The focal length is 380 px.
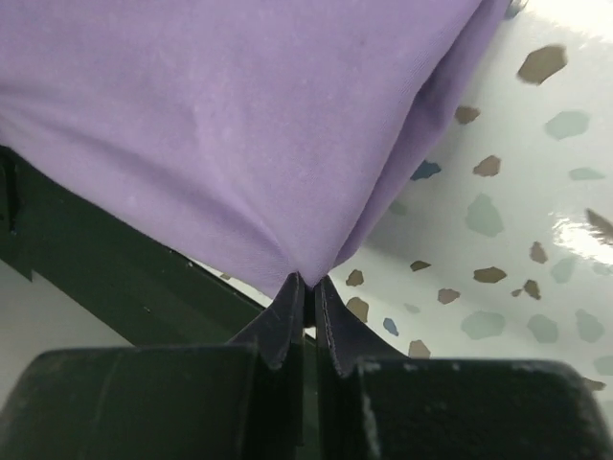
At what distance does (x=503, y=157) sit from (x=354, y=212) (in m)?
0.068

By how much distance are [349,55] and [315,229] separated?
0.242ft

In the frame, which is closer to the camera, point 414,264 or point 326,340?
point 326,340

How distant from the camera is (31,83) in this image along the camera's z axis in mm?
203

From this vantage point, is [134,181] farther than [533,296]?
Yes

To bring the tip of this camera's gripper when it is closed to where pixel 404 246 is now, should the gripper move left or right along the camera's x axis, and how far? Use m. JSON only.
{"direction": "right", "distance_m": 0.047}

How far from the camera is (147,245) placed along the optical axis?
0.883 ft

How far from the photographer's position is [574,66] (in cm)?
13.7

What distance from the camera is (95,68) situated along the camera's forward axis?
7.77 inches

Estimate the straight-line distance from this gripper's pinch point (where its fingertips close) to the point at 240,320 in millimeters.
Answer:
122

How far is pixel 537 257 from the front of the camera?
164 millimetres

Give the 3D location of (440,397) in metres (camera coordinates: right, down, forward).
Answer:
(0.010, 0.013, 0.031)

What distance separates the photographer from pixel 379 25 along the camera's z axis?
14.9 centimetres

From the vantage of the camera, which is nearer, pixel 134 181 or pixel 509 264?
pixel 509 264

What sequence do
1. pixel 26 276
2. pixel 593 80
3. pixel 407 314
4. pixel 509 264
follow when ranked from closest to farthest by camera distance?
pixel 593 80
pixel 509 264
pixel 407 314
pixel 26 276

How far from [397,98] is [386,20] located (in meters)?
0.033

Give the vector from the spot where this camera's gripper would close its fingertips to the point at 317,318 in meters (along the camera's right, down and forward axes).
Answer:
(0.002, 0.003, -0.054)

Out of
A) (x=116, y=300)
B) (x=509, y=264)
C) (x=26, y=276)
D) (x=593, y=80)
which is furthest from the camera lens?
(x=26, y=276)

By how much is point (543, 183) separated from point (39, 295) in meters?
0.427

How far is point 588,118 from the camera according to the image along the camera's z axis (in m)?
0.140

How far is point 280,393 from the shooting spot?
0.047 meters

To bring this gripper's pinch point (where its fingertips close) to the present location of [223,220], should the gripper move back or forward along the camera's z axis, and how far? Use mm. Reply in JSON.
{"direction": "forward", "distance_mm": 35}

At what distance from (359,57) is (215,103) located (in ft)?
0.242

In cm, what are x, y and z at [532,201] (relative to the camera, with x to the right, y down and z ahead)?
(9.2, -1.4, 15.8)

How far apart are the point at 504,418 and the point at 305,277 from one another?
0.113 m

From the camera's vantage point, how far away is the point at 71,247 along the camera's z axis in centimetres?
30.9

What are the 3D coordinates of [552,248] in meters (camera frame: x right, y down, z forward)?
(0.103, 0.005, 0.161)
